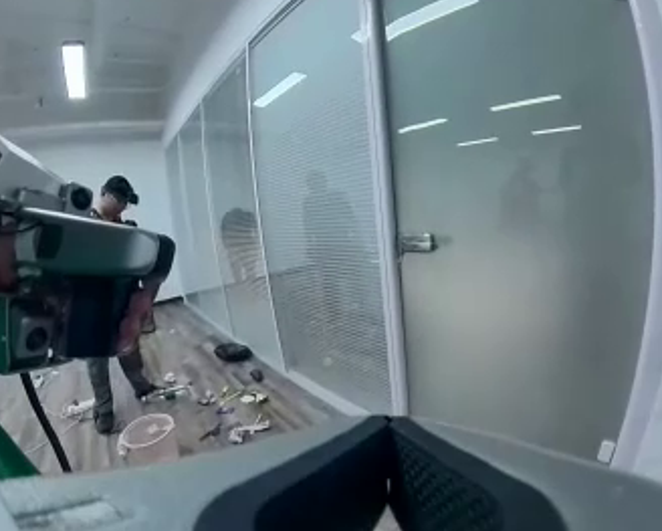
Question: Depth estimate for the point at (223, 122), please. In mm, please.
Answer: About 2265 mm

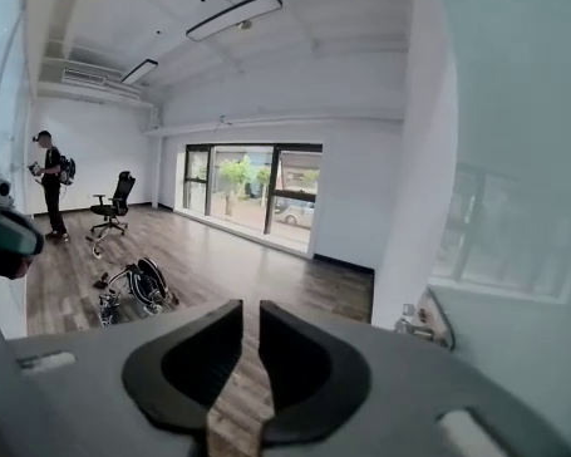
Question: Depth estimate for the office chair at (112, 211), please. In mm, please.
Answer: About 2346 mm

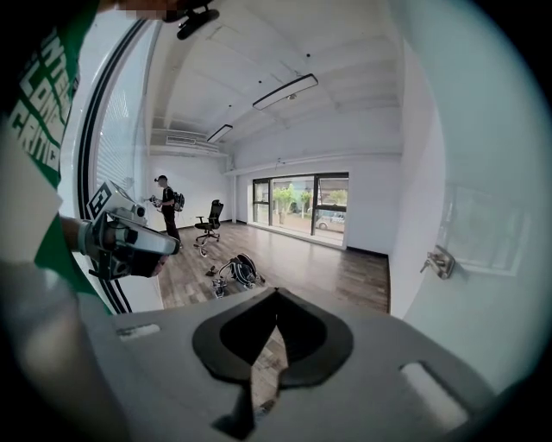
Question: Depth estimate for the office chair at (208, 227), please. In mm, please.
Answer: About 3167 mm

